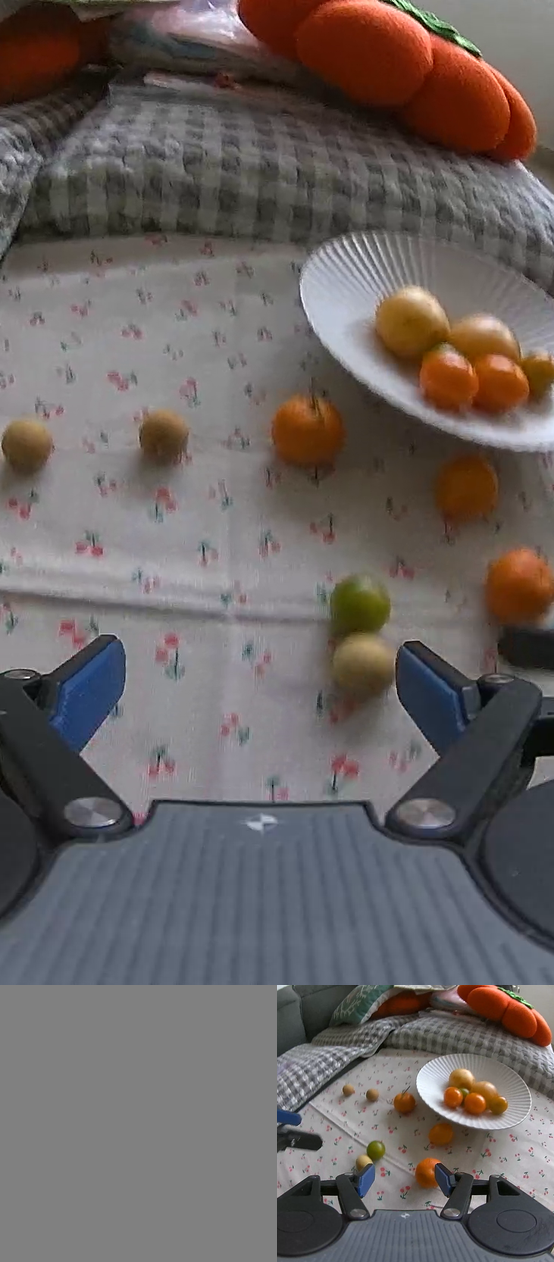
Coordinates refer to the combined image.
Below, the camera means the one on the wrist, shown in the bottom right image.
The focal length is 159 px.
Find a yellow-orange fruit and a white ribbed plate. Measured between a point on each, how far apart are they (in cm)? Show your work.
Yellow-orange fruit: pixel (441, 1134), depth ≈ 22.2 cm
White ribbed plate: pixel (510, 1072), depth ≈ 25.7 cm
Gap across the image ≈ 20.9 cm
Depth gap = 25.7 - 22.2 = 3.5 cm
Straight-line distance = sqrt(gap across the image^2 + depth gap^2) = sqrt(20.9^2 + 3.5^2) = 21.2 cm
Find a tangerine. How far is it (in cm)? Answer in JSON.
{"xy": [425, 1173], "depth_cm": 18.2}
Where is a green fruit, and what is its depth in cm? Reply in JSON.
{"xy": [375, 1150], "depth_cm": 22.4}
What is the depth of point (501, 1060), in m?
0.301
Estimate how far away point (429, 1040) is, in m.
0.382
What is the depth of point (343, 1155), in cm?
24.7
